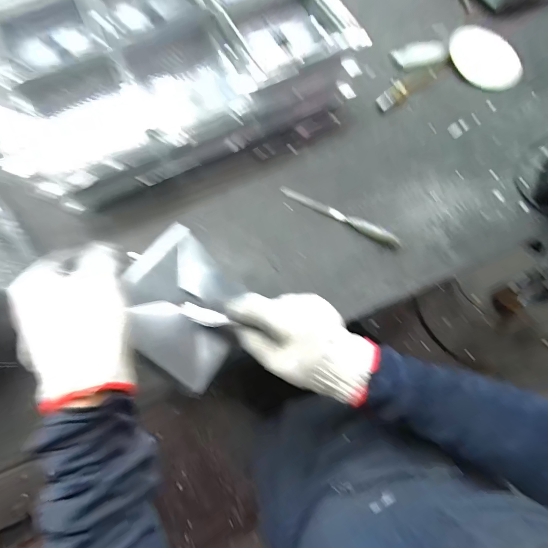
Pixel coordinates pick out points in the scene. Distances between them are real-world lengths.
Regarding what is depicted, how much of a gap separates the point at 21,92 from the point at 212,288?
366 mm

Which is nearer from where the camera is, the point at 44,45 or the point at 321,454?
the point at 321,454

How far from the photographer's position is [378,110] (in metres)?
0.48

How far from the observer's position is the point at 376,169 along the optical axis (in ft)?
1.49

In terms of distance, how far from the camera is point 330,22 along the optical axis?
0.42m

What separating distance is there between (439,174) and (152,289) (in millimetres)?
422

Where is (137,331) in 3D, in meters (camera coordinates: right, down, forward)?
(-0.122, 0.051, 0.266)

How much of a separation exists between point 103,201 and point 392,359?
42.8cm

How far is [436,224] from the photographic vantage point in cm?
42.2

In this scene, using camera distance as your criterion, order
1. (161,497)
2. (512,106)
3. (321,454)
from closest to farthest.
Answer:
(321,454), (512,106), (161,497)

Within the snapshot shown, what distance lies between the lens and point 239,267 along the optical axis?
410mm

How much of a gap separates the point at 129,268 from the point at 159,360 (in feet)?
0.30

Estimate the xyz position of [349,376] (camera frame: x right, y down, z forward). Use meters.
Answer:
(0.075, 0.102, 0.296)

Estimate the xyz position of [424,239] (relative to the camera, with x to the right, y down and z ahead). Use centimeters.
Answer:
(20.9, -4.8, 41.6)

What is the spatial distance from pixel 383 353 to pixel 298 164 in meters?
0.30

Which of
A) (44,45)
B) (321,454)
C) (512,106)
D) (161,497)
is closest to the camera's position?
(321,454)

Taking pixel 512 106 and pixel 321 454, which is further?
pixel 512 106

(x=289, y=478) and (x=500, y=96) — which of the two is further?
(x=500, y=96)

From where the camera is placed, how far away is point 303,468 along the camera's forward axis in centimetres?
39.7

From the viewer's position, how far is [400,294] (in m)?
0.39

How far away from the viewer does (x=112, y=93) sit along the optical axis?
16.15 inches

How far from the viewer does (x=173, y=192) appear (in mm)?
446

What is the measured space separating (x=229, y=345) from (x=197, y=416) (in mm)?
828
